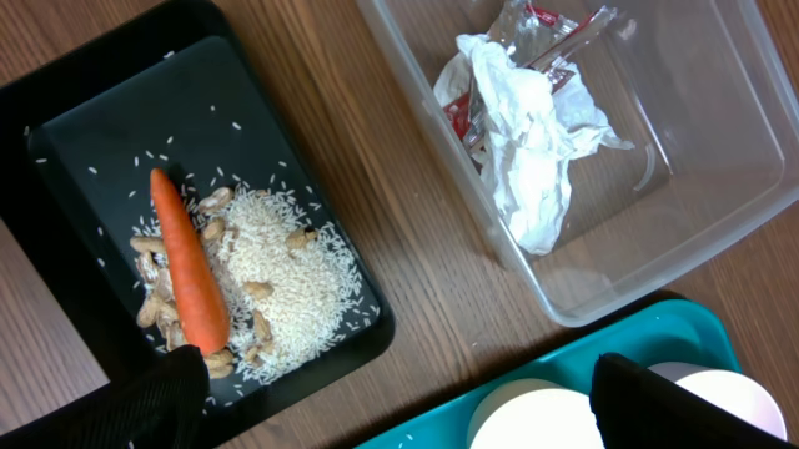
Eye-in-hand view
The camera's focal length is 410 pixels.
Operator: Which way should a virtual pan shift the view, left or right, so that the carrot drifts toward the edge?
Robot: right
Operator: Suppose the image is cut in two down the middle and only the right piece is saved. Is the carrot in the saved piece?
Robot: no
